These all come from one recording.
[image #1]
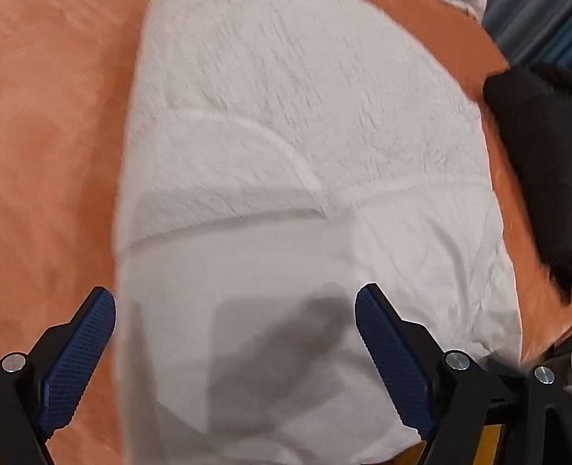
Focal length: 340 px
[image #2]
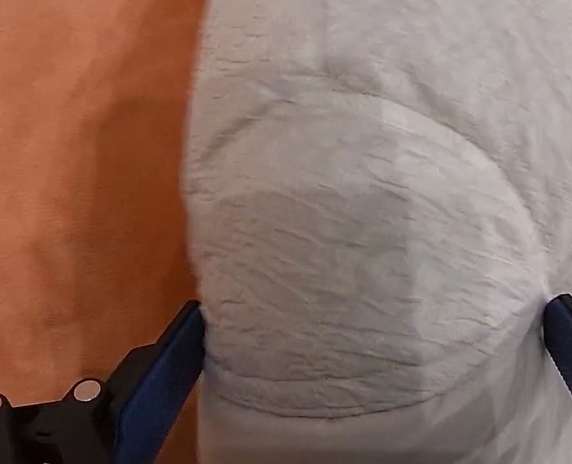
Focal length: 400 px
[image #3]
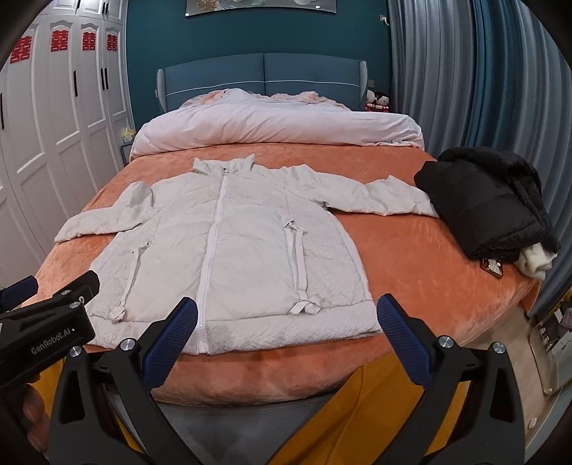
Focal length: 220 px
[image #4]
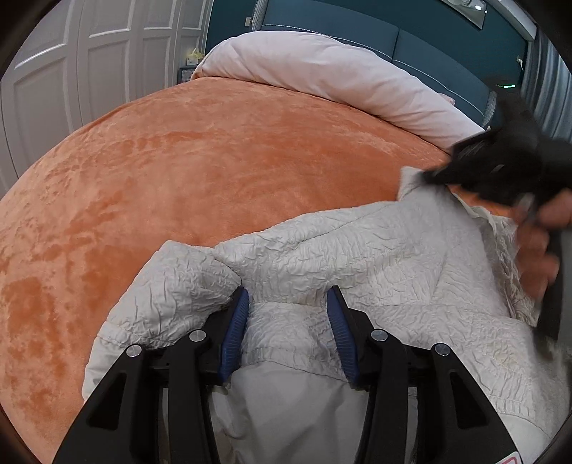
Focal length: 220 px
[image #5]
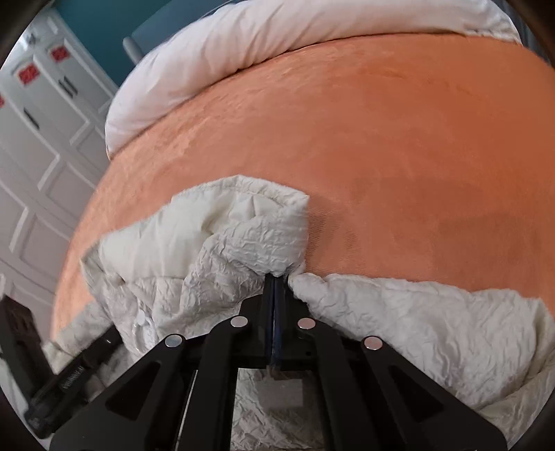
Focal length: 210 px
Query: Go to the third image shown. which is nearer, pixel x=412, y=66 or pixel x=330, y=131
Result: Pixel x=330, y=131
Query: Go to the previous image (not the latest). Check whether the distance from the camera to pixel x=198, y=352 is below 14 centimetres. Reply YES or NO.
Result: YES
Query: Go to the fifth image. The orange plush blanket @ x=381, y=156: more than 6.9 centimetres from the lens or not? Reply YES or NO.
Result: YES
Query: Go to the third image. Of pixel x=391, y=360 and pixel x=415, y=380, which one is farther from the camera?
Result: Pixel x=391, y=360
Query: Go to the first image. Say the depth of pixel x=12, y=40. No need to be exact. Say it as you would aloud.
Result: Twenty-three centimetres
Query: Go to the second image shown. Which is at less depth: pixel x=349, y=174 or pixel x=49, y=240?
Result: Pixel x=349, y=174
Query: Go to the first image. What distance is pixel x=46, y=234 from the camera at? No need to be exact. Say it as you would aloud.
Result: Nineteen centimetres
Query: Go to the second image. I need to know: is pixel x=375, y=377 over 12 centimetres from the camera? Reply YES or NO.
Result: NO
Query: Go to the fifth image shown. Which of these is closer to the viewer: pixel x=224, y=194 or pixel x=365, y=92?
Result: Pixel x=224, y=194
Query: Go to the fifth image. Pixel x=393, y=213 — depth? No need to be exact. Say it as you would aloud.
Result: Eleven centimetres
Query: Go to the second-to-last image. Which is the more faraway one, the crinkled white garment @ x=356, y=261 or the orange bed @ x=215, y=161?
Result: The orange bed
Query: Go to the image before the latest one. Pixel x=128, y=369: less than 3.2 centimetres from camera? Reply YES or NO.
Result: NO
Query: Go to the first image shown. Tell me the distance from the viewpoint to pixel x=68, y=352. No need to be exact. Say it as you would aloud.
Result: Seven centimetres
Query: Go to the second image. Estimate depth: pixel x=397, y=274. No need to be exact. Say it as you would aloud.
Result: Nine centimetres
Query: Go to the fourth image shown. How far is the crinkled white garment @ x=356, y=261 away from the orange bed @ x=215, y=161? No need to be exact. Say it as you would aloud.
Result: Sixteen centimetres
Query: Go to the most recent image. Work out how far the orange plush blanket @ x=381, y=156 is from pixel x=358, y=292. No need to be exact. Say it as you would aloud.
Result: Ten centimetres
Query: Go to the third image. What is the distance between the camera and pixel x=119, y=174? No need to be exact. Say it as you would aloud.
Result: Eighty-five centimetres
